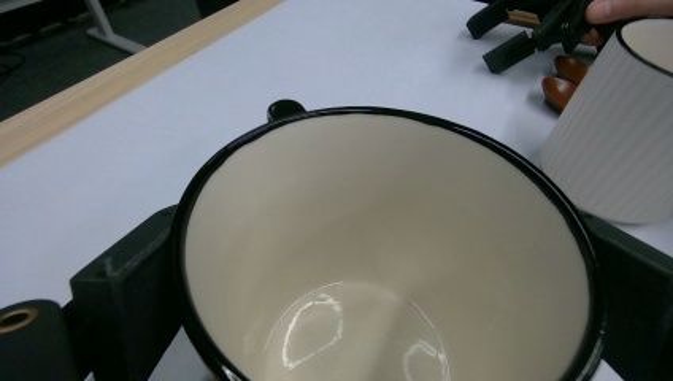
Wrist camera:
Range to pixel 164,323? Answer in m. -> 0.069 metres.
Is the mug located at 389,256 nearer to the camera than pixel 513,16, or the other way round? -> The mug located at 389,256.
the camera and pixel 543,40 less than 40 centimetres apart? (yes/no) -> Yes.
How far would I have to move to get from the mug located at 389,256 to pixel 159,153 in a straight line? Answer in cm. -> 19.8 centimetres.
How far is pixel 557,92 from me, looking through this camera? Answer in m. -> 0.291 metres.
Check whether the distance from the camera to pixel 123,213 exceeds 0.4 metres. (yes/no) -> No.
